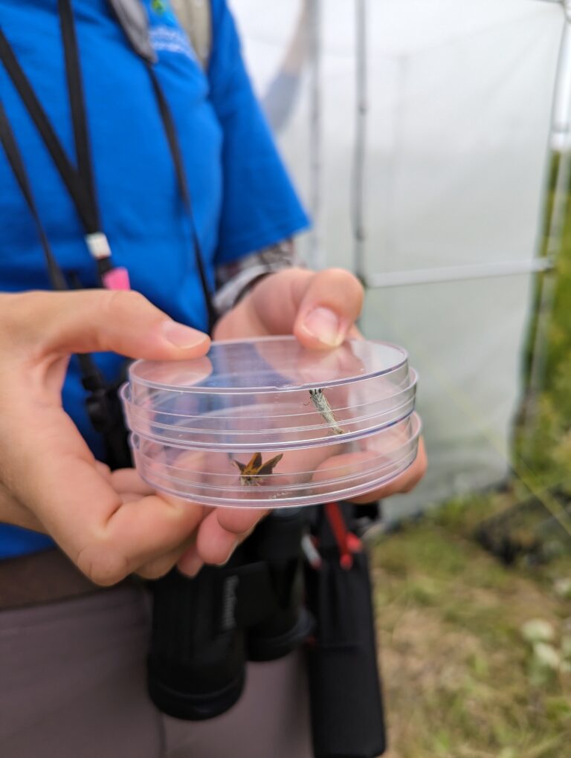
- the stacked petri dish at pixel <273, 423> camera distance: 23.0 centimetres
- physical length of the stacked petri dish at pixel <273, 423>: 10.1 centimetres
- lens-to-black binoculars at pixel <228, 620> distance: 27.8 centimetres
- the moth specimen at pixel <256, 468> depth: 23.1 centimetres
